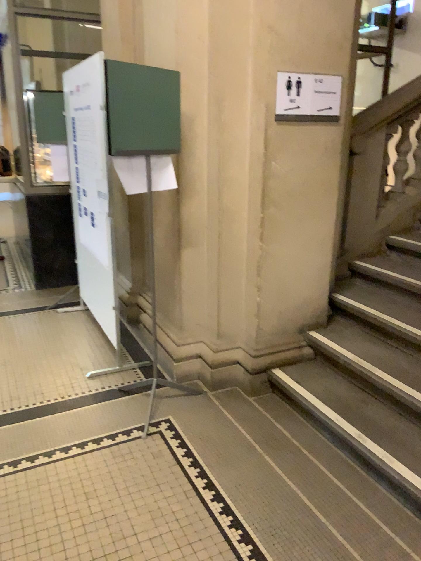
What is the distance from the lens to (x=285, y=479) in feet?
7.02

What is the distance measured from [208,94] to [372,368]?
173 centimetres

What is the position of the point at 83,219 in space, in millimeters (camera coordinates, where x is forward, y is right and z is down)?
(3623, -990, -462)

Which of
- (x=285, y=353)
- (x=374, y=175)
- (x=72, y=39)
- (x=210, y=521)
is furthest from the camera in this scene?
(x=72, y=39)

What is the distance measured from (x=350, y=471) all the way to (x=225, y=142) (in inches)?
71.3

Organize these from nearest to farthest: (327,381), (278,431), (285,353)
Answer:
(278,431)
(327,381)
(285,353)

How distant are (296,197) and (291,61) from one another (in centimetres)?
71

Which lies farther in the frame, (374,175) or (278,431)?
(374,175)

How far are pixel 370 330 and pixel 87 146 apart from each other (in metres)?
2.28

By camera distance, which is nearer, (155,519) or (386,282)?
(155,519)

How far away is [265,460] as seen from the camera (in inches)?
89.4

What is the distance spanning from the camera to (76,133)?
11.1 feet

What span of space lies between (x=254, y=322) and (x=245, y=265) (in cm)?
36

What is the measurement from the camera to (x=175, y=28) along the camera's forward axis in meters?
2.49

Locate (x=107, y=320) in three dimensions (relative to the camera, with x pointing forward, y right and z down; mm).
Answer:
(3162, -701, 277)

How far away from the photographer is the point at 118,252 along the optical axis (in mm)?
2830

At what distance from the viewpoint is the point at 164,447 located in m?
2.36

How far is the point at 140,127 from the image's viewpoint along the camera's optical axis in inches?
88.5

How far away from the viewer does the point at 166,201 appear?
274 centimetres

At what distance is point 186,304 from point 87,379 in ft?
2.59

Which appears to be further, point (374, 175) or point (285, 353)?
point (374, 175)

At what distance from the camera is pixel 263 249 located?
2.71 metres

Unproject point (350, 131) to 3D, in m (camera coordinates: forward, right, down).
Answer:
(3.23, 0.96, -1.02)
